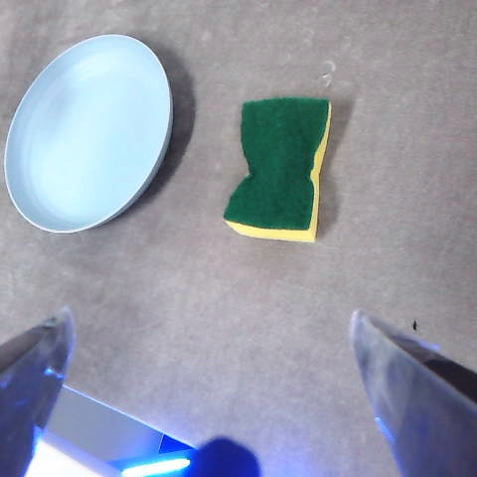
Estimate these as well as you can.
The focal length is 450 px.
Q1. How distant is the sponge at column 273, row 204 from the gripper fingertips, in inches?
A1. 7.5 inches

